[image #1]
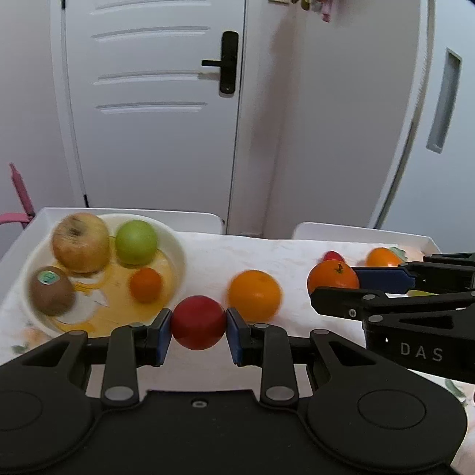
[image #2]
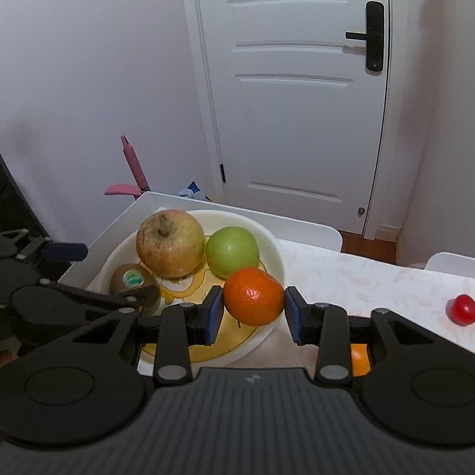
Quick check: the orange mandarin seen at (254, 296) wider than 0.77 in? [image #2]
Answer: yep
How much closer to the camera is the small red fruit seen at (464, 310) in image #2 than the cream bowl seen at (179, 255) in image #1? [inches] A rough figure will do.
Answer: 4 in
